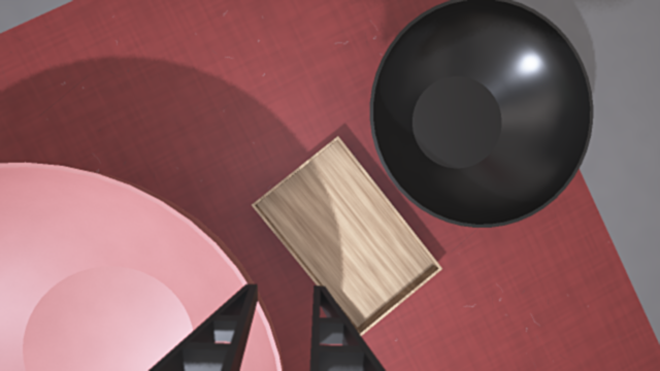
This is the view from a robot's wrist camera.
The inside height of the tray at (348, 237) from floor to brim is 1 cm.
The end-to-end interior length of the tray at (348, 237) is 12 cm.
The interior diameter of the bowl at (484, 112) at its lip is 14 cm.
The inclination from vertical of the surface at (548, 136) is 45°.
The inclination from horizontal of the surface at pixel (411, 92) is 34°.
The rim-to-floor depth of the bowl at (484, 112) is 4 cm.
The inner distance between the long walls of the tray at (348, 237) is 7 cm.
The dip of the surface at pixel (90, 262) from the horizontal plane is 27°.
